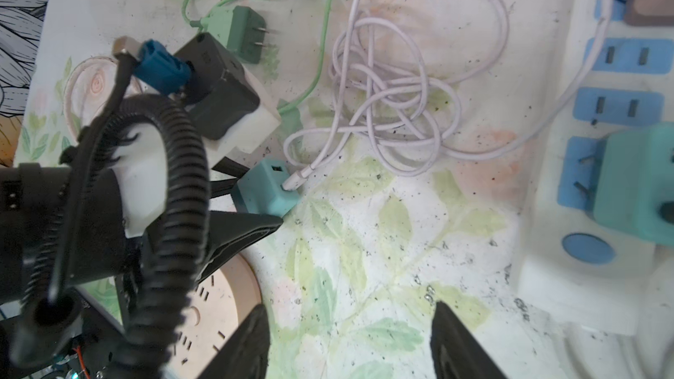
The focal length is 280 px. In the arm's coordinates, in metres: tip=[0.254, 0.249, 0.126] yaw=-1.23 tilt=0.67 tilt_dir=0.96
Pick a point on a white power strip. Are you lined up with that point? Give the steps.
White power strip: at (587, 287)
Spot straight below the gripper: (414, 243)
Offset right in the image ≈ 0.090 m
Offset up in the image ≈ -0.006 m
Image right, in the arm's axes = (cos(yaw), sin(yaw)) = (cos(-1.23), sin(-1.23)) = (0.334, -0.942)
Image up, in the arm's axes = (-sin(yaw), cos(yaw)) = (0.942, 0.334)
Move = offset right × image right + offset up × image up = 0.090 × (0.334, -0.942) + (-0.006) × (0.942, 0.334) = (0.024, -0.087) m
Goal = tip + move = (0.254, 0.249) + (0.024, -0.087) = (0.278, 0.162) m
Length of the move = √(0.024² + (-0.087)²) = 0.090 m
Lined up (within 0.02 m)? 0.090 ≥ 0.02, so no
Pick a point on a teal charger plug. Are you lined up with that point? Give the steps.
Teal charger plug: at (662, 163)
Spot straight below the gripper: (414, 243)
Offset right in the image ≈ 0.100 m
Offset up in the image ≈ 0.049 m
Image right, in the arm's axes = (cos(yaw), sin(yaw)) = (cos(-1.23), sin(-1.23)) = (0.334, -0.942)
Image up, in the arm's axes = (-sin(yaw), cos(yaw)) = (0.942, 0.334)
Move = offset right × image right + offset up × image up = 0.100 × (0.334, -0.942) + 0.049 × (0.942, 0.334) = (0.080, -0.078) m
Goal = tip + move = (0.254, 0.249) + (0.080, -0.078) = (0.334, 0.171) m
Length of the move = √(0.080² + (-0.078)²) = 0.112 m
Lined up (within 0.02 m)? 0.112 ≥ 0.02, so no
